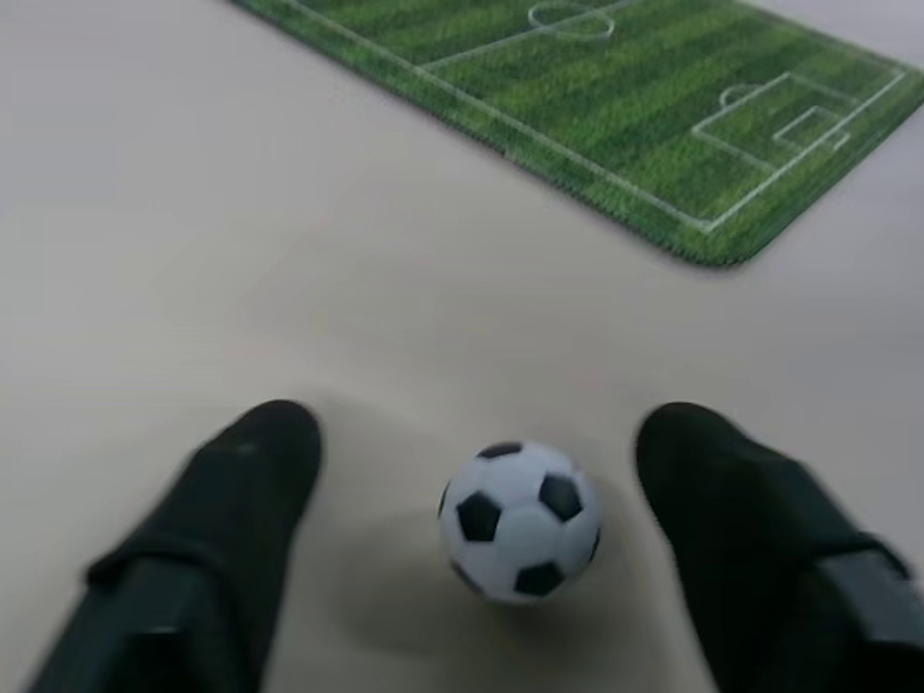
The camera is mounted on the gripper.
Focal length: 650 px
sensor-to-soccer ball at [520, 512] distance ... 9 centimeters.
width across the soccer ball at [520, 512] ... 2 centimeters.
